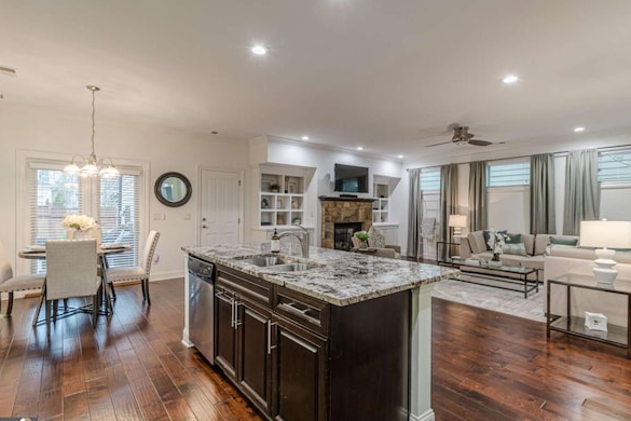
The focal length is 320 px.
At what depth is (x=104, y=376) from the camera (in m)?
2.46

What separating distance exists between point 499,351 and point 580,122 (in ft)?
14.2

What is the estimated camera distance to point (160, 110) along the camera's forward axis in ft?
14.9

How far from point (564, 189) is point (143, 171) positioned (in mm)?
7787

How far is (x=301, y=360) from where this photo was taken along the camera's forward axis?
5.32ft

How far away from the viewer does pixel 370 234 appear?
20.8 feet

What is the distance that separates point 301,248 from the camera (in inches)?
106

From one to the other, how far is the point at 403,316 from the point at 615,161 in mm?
6371

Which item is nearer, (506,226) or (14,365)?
(14,365)

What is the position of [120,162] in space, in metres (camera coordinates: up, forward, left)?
(0.79, 5.25, 3.21)

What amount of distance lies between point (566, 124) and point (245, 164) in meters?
5.79

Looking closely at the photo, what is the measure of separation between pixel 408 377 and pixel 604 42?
10.1 feet

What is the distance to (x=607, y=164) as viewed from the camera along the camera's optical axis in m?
5.79

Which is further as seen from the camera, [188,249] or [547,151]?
[547,151]

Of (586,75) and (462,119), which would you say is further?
(462,119)

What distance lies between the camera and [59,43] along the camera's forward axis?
2704mm

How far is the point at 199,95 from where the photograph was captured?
155 inches

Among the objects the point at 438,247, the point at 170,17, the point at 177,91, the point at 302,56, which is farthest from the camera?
the point at 438,247

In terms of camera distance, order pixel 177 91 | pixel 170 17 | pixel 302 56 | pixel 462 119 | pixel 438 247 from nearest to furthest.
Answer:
pixel 170 17 → pixel 302 56 → pixel 177 91 → pixel 462 119 → pixel 438 247

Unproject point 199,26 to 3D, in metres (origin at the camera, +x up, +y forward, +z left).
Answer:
(1.40, 2.44, 0.89)

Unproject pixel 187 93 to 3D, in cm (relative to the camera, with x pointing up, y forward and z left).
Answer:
(141, 387, 155)

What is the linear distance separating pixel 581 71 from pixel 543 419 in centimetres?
320

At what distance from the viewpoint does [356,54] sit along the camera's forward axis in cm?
288
